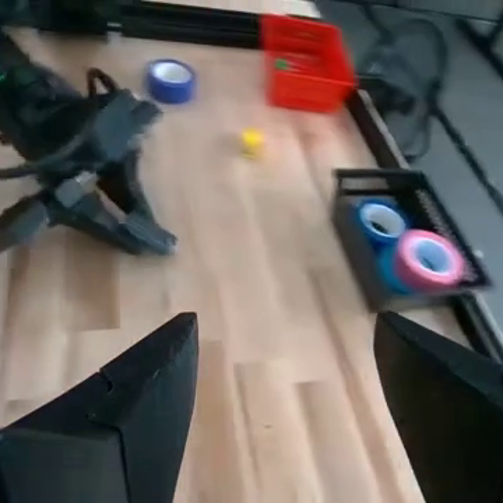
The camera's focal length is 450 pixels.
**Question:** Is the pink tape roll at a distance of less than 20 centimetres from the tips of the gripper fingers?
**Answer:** no

